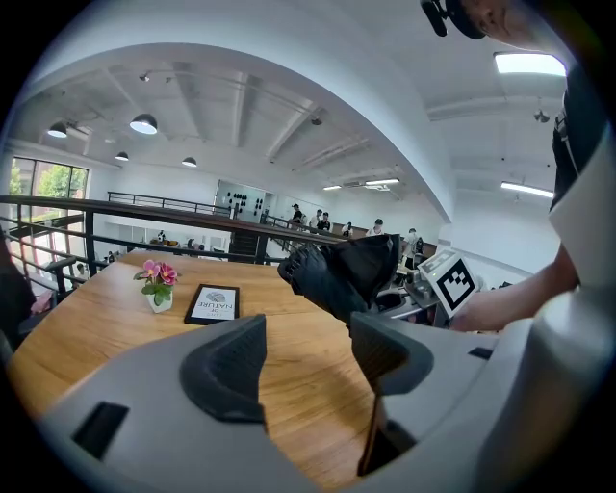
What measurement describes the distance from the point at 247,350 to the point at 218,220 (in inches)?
34.98

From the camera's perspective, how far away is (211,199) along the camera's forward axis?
4.606 metres

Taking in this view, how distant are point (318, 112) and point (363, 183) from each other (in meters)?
2.679

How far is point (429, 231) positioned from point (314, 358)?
471.5 centimetres

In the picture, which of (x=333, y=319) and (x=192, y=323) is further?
(x=333, y=319)

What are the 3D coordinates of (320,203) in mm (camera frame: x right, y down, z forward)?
(458, -1540, 5351)

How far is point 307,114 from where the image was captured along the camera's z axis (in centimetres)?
222.0

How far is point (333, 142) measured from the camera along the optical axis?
3.411 meters

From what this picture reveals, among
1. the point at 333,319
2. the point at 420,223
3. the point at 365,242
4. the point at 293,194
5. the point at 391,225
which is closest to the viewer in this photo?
the point at 365,242

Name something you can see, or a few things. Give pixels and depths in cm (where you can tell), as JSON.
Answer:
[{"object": "flowers", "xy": [158, 282]}, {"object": "umbrella", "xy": [342, 275], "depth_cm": 21.9}, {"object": "card", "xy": [213, 302], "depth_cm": 39.4}]

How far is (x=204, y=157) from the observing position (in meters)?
3.971

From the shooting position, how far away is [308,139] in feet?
11.557

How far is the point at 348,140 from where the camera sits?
3103 millimetres

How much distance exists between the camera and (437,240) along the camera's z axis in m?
3.289

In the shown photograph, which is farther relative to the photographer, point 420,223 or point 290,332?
point 420,223

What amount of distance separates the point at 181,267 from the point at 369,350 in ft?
2.507

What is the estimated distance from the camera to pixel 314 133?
10.554 feet

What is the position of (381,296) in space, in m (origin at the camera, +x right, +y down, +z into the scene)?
(0.139, 0.099, 0.252)
